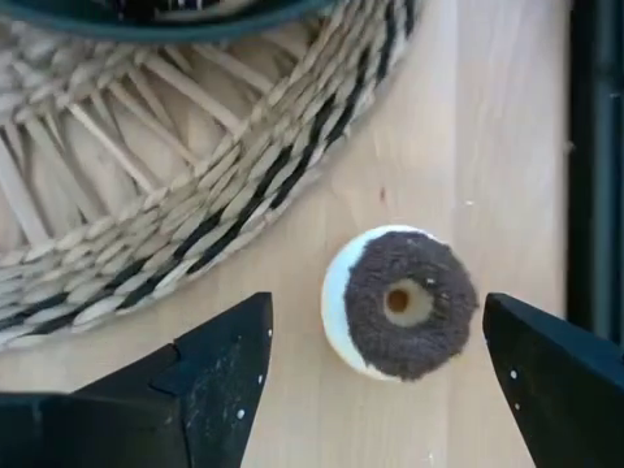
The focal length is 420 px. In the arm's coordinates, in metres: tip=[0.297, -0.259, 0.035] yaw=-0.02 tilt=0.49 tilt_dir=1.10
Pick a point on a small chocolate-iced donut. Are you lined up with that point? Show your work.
Small chocolate-iced donut: pixel (402, 303)
Where the gripper would land: (355, 309)
Offset right in the image ≈ 0.016 m
Offset up in the image ≈ 0.000 m
Image right, in the arm's axes = (cos(yaw), sin(yaw)) = (cos(-0.02), sin(-0.02)) = (1.000, -0.020)
Image up, in the arm's axes = (-sin(yaw), cos(yaw)) = (0.020, 1.000)
Move = offset right × image right + offset up × image up = 0.016 × (1.000, -0.020) + 0.000 × (0.020, 1.000) = (0.016, 0.000) m
New position = tip + move = (0.297, -0.259) + (0.016, 0.000) = (0.313, -0.259) m
Length of the move = √(0.016² + 0.000²) = 0.016 m
Lined up (within 0.02 m)? 0.016 < 0.02, so yes
